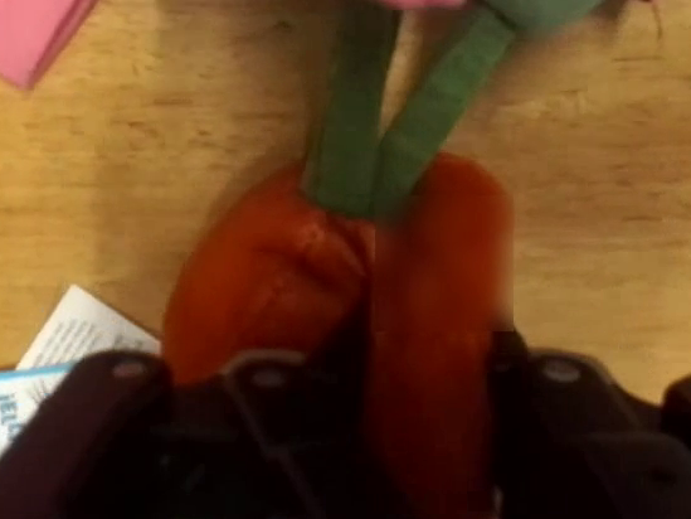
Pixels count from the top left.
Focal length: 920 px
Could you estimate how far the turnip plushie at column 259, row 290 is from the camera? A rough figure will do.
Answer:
The turnip plushie at column 259, row 290 sits about 15cm away.
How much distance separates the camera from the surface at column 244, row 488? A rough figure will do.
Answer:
Close to 12cm.
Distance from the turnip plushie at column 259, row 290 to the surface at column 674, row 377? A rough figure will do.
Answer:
I'd say 11cm.
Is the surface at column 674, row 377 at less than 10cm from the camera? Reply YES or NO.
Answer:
NO
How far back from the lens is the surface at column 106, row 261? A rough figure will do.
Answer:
I'd say 21cm.
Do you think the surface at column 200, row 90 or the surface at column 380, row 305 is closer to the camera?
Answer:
The surface at column 380, row 305.
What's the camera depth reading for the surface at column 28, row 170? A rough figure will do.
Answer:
It's roughly 20cm from the lens.
